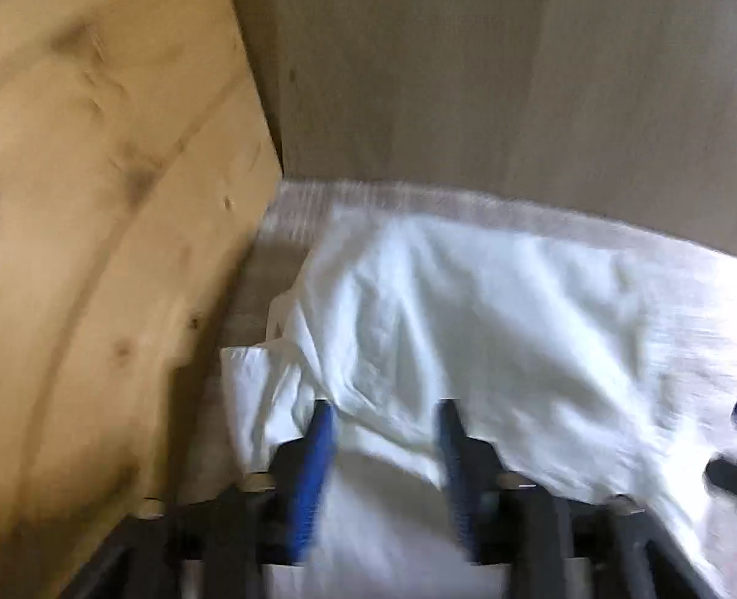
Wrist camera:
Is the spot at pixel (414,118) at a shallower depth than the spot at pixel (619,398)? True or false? False.
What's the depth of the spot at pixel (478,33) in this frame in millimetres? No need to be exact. 210 mm.
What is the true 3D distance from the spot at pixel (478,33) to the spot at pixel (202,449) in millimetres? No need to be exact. 320 mm.
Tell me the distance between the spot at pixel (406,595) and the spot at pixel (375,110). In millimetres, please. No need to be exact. 320 mm.
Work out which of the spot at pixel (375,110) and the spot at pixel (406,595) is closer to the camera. The spot at pixel (406,595).
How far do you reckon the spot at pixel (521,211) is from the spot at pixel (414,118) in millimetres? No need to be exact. 113 mm.
